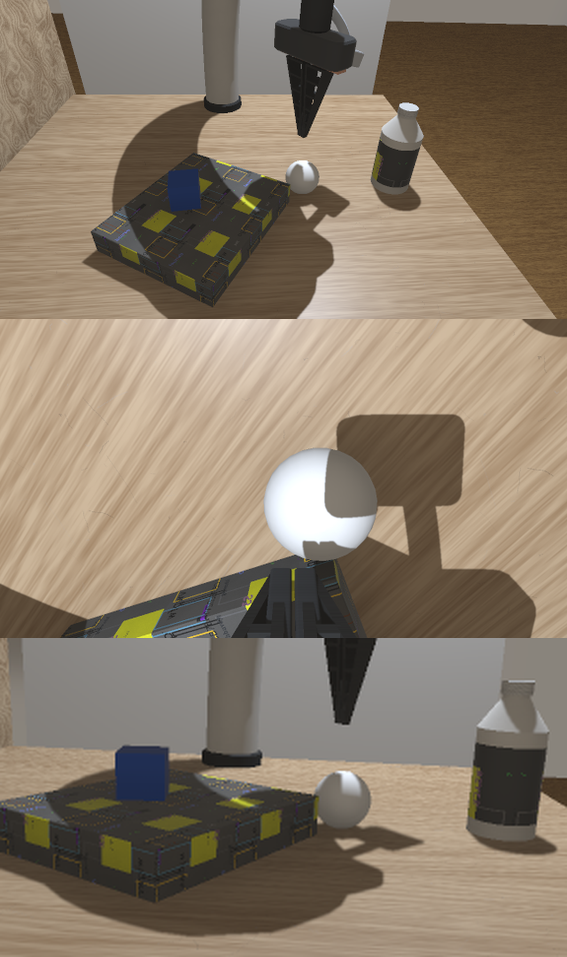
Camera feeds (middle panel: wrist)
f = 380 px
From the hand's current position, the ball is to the right.
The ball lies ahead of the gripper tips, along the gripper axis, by 0.05 metres.
